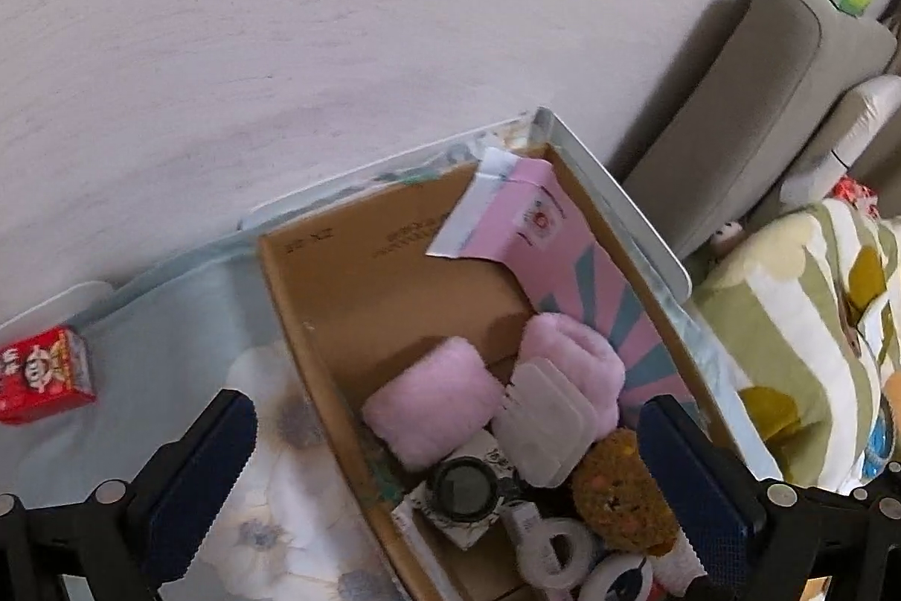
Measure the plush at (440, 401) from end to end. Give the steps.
True span ≈ 7.7 cm
Edge pixels: (385, 442), (486, 369)
Span in the image = √((486 - 385)² + (442 - 369)²) = 125 px
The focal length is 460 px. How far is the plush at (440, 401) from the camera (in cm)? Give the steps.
Distance = focal length · true span / span in the image = 460 · 7.7 / 125 = 28.3 cm
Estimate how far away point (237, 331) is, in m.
0.314
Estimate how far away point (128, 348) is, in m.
0.280
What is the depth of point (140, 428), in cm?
25.8
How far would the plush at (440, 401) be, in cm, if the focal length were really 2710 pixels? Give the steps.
Distance = focal length · true span / span in the image = 2710 · 7.7 / 125 = 166.9 cm
